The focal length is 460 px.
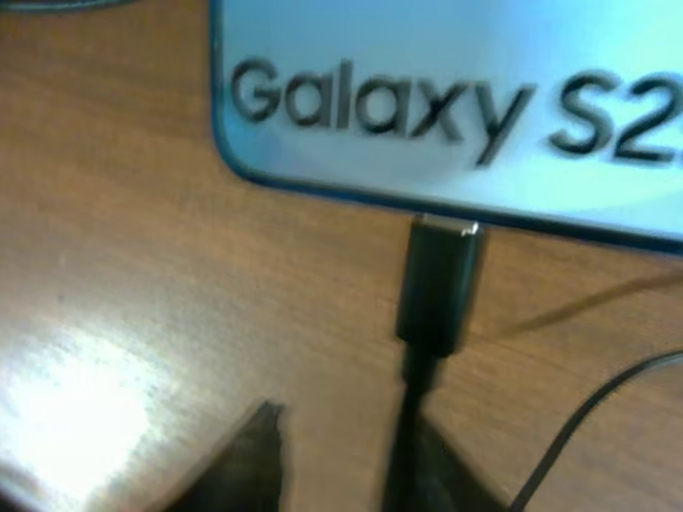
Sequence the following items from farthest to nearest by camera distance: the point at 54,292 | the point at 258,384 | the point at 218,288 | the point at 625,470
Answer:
the point at 54,292 → the point at 218,288 → the point at 258,384 → the point at 625,470

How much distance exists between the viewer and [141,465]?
1.028 feet

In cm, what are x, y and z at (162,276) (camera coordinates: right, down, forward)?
(-12.8, 1.5, 33.2)

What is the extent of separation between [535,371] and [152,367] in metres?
0.25

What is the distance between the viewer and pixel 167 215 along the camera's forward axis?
0.34 metres

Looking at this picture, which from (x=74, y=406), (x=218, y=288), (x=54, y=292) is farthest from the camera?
(x=54, y=292)

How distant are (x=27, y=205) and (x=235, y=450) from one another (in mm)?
408

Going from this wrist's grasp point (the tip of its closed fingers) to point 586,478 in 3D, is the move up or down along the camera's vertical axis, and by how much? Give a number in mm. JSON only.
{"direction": "down", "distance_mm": 79}

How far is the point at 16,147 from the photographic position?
40.3 cm

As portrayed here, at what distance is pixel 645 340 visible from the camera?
0.23 metres

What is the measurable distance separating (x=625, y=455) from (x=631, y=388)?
3.3 cm

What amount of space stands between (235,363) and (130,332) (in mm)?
90

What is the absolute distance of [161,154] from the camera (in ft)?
1.15

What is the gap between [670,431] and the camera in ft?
0.74

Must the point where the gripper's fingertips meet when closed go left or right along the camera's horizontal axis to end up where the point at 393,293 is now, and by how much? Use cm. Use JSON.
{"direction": "right", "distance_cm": 3.1}

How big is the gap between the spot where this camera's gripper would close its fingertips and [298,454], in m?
0.21

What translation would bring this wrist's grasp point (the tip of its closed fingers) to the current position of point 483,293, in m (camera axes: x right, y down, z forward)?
(0.080, -0.013, 0.167)

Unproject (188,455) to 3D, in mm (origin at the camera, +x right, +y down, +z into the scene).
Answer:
(-101, 132, 304)

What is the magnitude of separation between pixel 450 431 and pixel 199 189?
0.23 meters

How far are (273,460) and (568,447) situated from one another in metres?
0.21

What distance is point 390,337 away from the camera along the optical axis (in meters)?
0.28

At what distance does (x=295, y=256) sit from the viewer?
302mm

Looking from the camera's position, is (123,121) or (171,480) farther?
(123,121)

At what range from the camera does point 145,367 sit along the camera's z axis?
32.5cm

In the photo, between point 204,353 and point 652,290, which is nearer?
point 652,290

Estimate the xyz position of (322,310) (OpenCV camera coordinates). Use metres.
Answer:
(-0.012, 0.034, 0.291)

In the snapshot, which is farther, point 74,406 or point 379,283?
point 74,406
